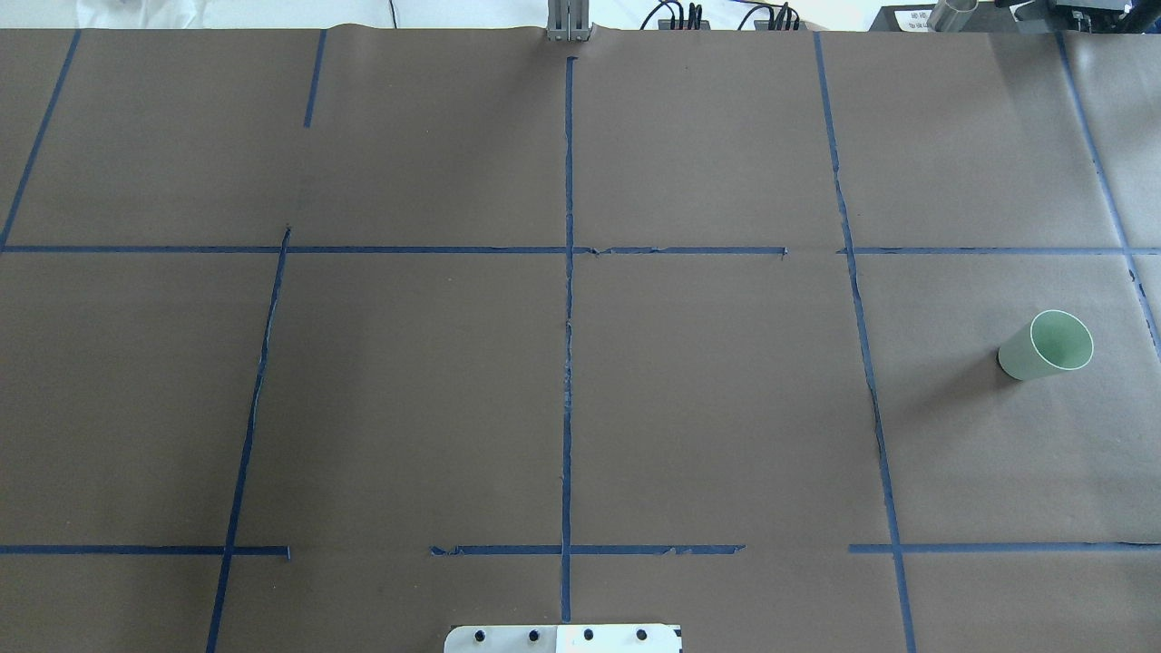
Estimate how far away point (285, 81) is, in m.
0.99
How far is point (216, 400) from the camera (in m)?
0.82
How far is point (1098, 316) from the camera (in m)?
0.87
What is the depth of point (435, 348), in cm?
84.6
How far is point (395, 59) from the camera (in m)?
1.01
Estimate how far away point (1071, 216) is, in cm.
92.4
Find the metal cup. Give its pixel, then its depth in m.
(950, 15), 1.075 m
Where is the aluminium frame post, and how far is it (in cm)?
(568, 20), 99.4 cm
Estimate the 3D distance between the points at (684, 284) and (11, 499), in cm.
88.8
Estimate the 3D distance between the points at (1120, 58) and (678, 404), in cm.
94.7
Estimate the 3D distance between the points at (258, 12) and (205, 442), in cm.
84.8
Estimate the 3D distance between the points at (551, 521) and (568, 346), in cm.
22.5
